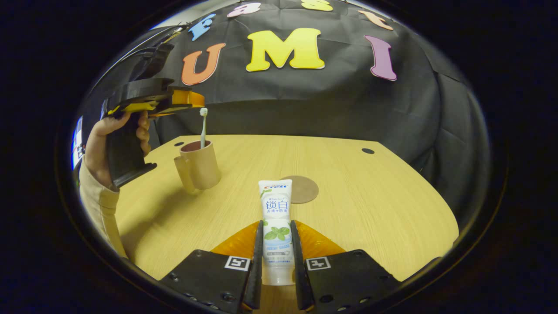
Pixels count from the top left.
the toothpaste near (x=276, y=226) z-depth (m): 0.12
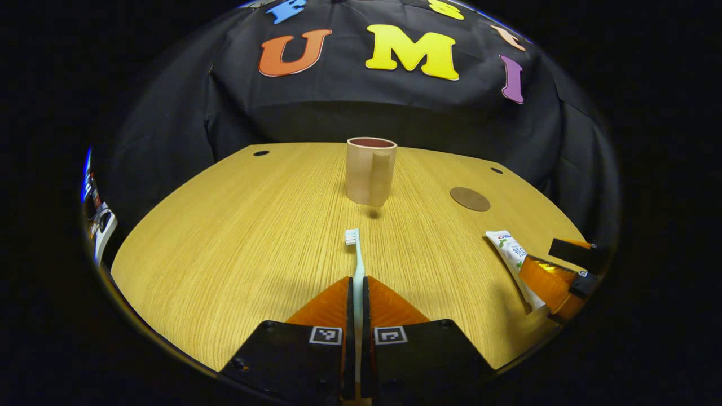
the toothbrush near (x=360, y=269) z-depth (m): 0.16
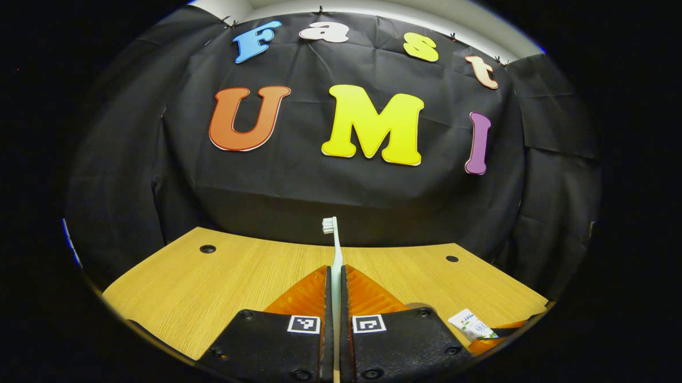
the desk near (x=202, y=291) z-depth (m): 0.24
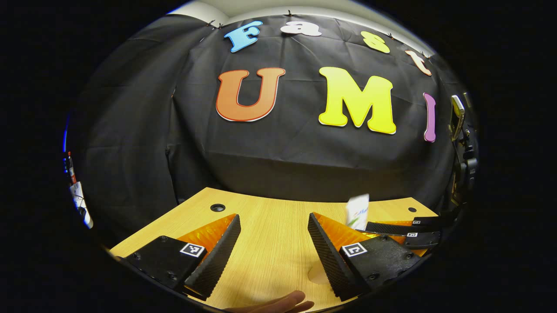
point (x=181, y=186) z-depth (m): 0.54
